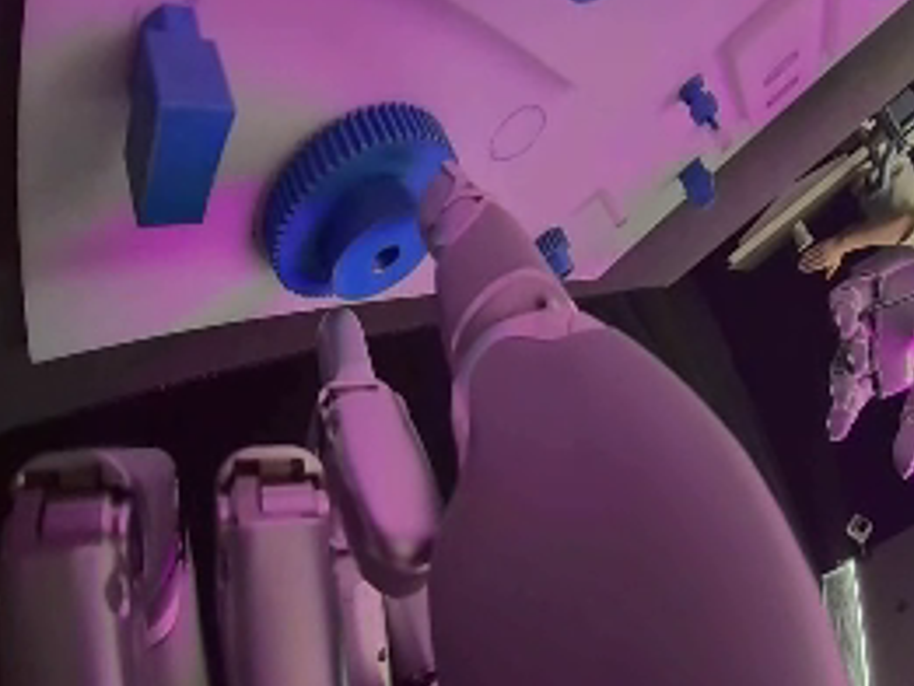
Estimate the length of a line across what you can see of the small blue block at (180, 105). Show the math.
Actual size ≈ 3.2 cm
Opposite edges: (180, 5), (180, 225)
Size in the image = 225 − 5 = 220 px
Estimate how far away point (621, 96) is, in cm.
16.9
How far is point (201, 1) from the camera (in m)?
0.064
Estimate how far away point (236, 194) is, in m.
0.110
